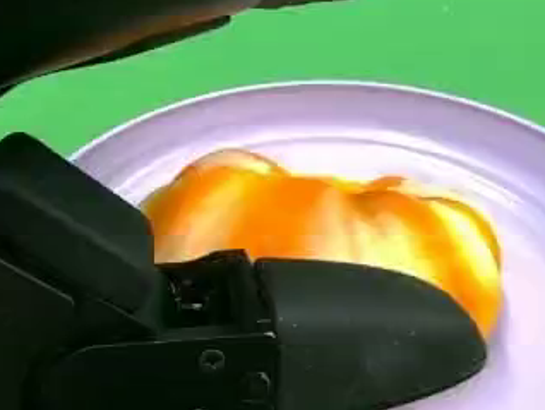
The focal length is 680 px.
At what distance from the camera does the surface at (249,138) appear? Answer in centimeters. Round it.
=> Roughly 26cm
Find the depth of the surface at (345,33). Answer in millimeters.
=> Roughly 386mm
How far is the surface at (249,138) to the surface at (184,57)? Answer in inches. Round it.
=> Roughly 4in
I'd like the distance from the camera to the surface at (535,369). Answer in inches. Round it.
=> Roughly 7in
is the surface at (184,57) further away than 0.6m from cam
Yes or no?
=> No
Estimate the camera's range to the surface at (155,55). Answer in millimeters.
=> Roughly 359mm
